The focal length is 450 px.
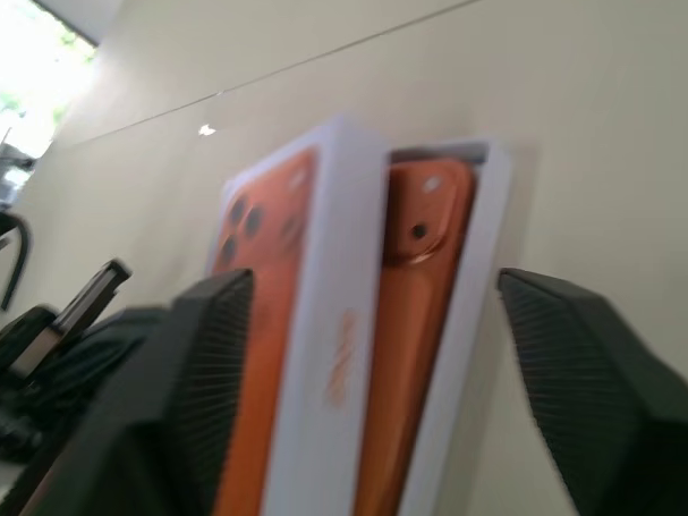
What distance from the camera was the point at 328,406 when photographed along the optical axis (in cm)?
13.7

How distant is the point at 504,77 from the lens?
0.189 metres

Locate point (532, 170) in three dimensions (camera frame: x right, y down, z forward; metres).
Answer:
(0.068, -0.031, 0.161)

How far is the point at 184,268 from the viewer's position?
0.971 ft

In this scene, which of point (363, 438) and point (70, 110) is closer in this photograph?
point (363, 438)

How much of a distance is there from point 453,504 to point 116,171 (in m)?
0.458

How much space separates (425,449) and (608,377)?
0.084 meters

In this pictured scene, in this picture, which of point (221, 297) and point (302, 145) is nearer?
point (221, 297)

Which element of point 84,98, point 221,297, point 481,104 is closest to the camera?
point 221,297

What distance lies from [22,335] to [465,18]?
0.248 metres

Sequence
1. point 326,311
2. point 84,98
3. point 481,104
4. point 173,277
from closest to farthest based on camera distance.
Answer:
point 326,311
point 481,104
point 173,277
point 84,98

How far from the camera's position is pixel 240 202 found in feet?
0.697

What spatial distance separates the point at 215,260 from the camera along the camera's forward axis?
213 millimetres

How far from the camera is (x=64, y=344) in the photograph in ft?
0.597

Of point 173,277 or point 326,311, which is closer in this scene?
point 326,311

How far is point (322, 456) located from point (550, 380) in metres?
0.079

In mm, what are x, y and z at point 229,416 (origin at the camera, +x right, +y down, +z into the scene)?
(-20, 28, 78)

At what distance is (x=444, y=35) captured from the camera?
0.740ft

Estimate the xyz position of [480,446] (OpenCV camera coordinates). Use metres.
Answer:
(0.042, 0.058, 0.138)

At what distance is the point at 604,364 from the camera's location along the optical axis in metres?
0.066

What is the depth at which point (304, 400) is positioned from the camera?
0.437ft

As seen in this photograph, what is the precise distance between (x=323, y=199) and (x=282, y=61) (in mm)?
217

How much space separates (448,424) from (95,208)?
0.445 meters
